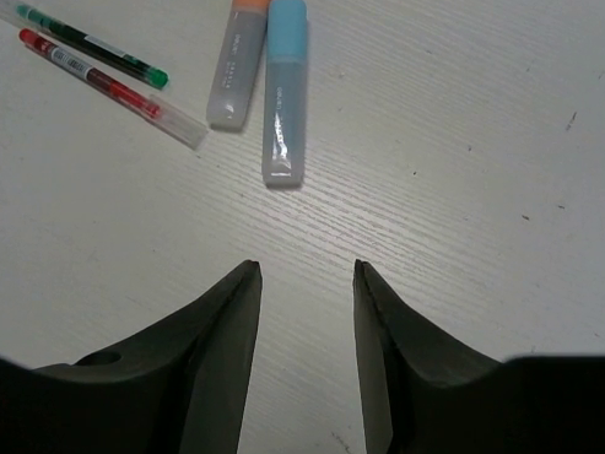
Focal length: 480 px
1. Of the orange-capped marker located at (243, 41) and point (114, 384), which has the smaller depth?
point (114, 384)
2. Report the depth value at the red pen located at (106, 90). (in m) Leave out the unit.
0.304
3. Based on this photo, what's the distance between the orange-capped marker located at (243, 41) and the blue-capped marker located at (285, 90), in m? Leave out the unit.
0.043
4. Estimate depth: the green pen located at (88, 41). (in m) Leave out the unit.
0.309
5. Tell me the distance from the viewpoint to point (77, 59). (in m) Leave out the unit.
0.306
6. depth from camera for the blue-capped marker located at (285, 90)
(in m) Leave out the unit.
0.285
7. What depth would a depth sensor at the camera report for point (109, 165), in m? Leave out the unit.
0.297
